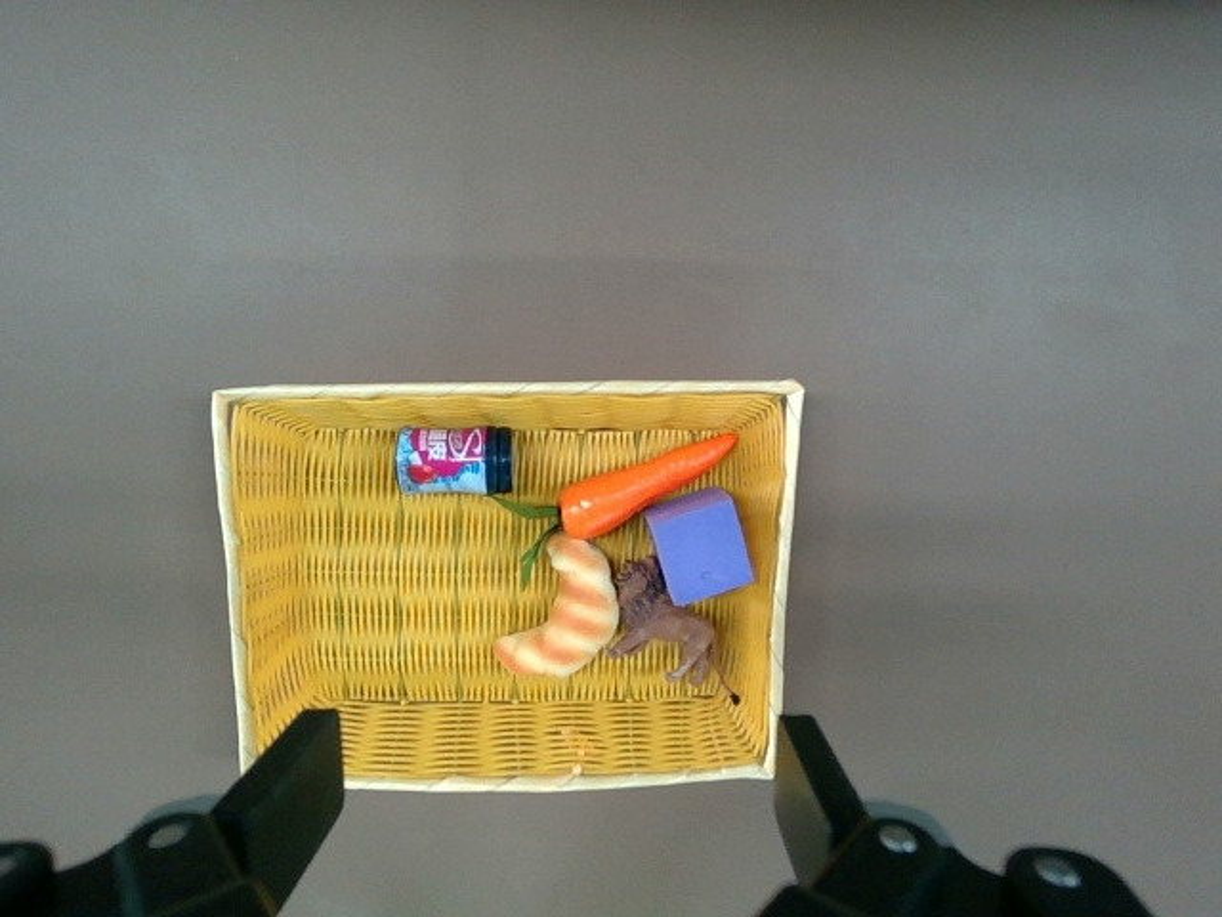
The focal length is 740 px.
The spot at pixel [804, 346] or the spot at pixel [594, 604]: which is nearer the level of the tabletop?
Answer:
spot at pixel [804, 346]
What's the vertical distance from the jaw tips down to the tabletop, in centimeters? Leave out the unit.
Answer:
40.1
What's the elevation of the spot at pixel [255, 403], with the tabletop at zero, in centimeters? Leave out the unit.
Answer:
5.4
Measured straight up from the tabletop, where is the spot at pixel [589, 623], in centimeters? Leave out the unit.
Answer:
3.8
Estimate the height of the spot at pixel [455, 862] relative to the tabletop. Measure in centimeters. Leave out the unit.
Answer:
0.0
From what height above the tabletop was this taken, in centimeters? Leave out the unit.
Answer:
55.5
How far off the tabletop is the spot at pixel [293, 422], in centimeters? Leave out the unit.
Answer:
2.2
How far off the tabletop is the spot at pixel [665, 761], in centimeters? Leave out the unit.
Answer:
5.1
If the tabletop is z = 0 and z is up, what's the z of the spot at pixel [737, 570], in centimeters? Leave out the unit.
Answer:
6.2
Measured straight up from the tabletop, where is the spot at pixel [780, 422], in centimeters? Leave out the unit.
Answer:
5.4
